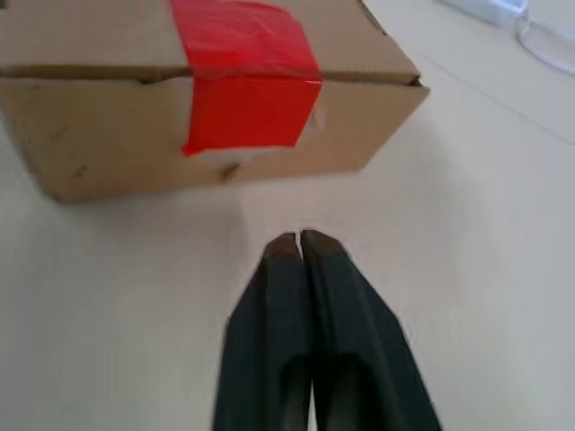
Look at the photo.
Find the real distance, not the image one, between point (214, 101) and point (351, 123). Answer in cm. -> 6.4 cm
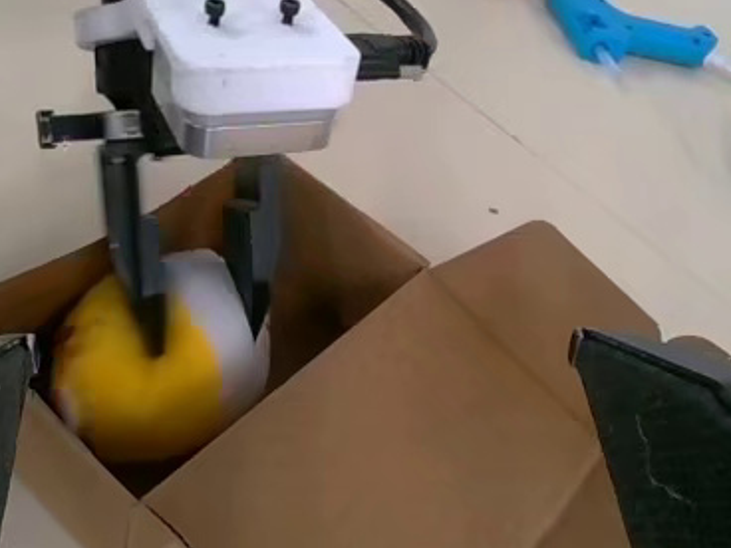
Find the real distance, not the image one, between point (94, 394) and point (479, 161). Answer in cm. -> 28.2 cm
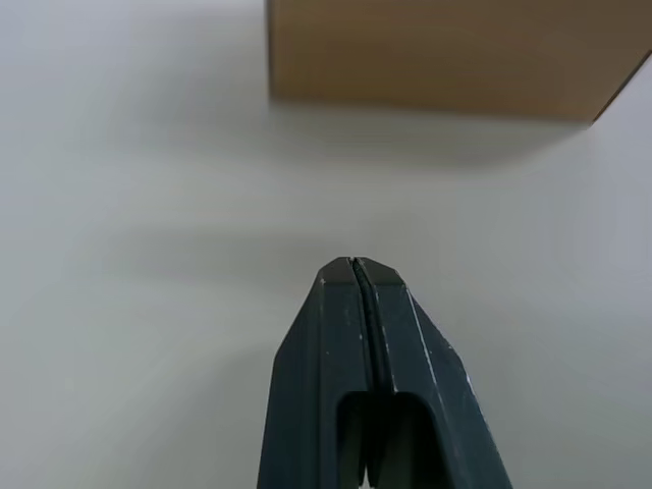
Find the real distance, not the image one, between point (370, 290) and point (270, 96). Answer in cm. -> 13.1 cm
